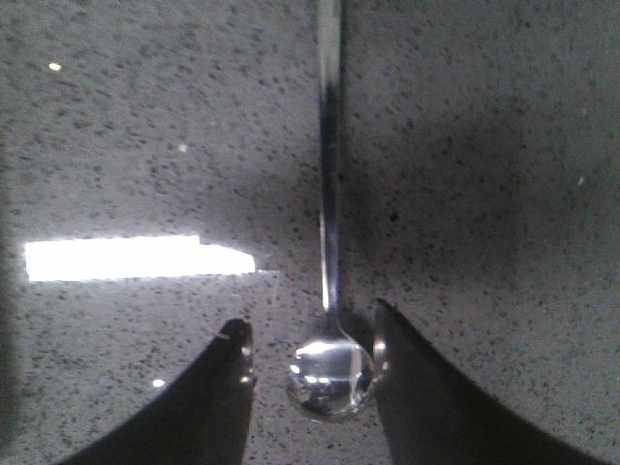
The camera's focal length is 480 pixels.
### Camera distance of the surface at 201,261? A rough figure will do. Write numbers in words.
Nineteen centimetres

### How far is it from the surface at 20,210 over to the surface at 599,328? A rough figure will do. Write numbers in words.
Twenty-four centimetres

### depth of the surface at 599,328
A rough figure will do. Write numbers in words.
Twenty centimetres

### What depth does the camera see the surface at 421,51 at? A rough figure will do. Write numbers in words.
Eighteen centimetres

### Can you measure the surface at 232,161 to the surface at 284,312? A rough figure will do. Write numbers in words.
Six centimetres

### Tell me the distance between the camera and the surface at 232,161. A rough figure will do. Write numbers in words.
Nineteen centimetres

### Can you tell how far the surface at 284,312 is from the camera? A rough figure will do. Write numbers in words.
Twenty centimetres

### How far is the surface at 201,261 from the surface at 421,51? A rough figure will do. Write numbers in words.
Twelve centimetres

